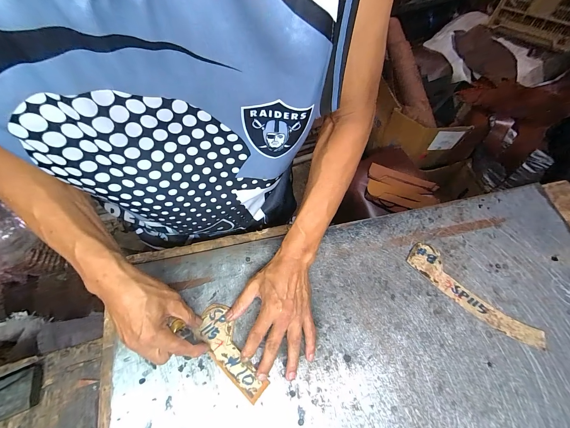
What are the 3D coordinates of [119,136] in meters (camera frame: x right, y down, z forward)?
(-0.135, -0.063, 0.195)

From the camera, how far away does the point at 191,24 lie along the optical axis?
5.92 inches

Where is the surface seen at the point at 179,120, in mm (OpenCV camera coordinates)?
(-93, -82, 211)

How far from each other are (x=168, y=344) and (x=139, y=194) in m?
0.182

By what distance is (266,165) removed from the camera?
285 millimetres

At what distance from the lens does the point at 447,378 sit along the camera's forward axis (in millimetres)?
328

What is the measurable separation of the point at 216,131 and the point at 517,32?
1841mm

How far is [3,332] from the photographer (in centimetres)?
59.3

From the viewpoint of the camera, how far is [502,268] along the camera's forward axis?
393 millimetres

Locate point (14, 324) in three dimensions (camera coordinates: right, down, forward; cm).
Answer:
(-68.2, 27.9, 60.3)

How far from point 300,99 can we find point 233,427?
394 mm

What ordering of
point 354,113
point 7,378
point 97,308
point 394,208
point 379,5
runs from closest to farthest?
point 379,5 < point 354,113 < point 7,378 < point 394,208 < point 97,308

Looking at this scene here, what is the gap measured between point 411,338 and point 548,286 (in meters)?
0.246

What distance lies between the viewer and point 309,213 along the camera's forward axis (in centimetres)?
34.7

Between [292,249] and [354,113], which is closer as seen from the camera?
[354,113]

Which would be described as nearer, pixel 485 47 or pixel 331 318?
pixel 331 318

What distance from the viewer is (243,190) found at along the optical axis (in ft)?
1.029

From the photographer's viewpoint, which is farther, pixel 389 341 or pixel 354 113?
pixel 389 341

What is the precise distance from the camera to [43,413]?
1.087ft

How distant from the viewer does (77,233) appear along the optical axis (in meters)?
0.279

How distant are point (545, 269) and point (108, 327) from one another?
687 mm

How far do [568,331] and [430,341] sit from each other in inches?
8.12

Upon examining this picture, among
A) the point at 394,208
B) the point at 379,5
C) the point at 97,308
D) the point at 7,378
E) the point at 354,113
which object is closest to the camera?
the point at 379,5
